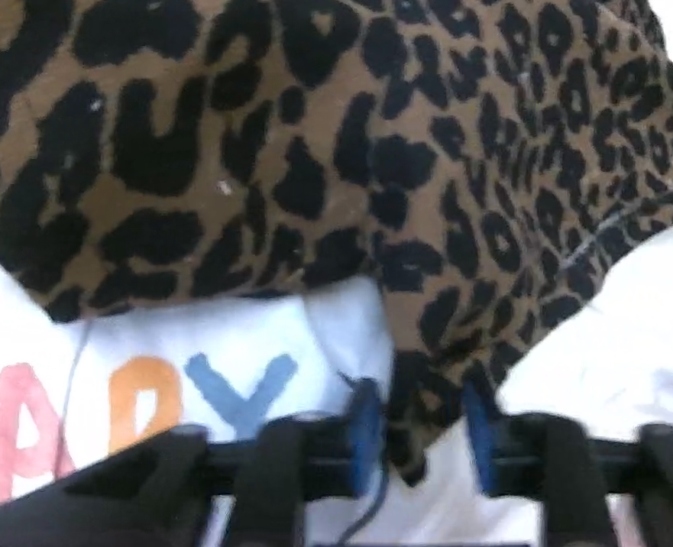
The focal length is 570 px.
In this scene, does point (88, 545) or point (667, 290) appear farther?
point (667, 290)

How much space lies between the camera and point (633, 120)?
10.33 inches

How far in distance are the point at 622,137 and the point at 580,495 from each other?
0.24 m

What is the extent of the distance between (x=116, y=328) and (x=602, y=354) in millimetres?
222

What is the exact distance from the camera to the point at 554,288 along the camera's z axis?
9.17 inches

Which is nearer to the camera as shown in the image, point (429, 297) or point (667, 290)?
point (429, 297)

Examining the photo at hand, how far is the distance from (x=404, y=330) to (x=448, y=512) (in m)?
0.08

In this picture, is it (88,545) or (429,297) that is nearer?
(88,545)

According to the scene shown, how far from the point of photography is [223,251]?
13.9 cm

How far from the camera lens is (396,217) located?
0.16 metres

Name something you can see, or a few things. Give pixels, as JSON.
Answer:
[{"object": "leopard-print garment", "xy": [244, 26]}]

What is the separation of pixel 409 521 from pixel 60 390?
126mm

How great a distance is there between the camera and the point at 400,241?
0.16 m

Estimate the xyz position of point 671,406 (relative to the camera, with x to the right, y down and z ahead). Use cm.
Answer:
(19.8, 8.3, 28.6)

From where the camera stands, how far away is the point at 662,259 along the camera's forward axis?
287 mm

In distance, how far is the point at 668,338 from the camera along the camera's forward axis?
28.4cm

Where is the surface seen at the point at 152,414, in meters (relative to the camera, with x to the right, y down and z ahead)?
(-0.053, 0.040, 0.149)

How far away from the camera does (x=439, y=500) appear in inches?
7.60
